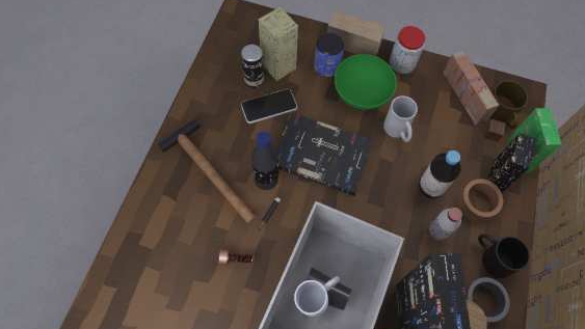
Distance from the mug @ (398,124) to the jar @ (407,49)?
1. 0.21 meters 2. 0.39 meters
1.
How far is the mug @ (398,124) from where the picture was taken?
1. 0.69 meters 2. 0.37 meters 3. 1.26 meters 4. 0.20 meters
3.
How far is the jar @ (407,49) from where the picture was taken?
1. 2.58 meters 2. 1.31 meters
2.
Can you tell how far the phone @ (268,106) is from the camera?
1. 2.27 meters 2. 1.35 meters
2.
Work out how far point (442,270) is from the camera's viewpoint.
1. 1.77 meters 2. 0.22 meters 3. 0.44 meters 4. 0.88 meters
4.
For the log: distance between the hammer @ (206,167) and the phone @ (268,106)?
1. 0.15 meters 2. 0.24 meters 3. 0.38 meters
2.
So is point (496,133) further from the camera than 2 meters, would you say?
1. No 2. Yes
1.
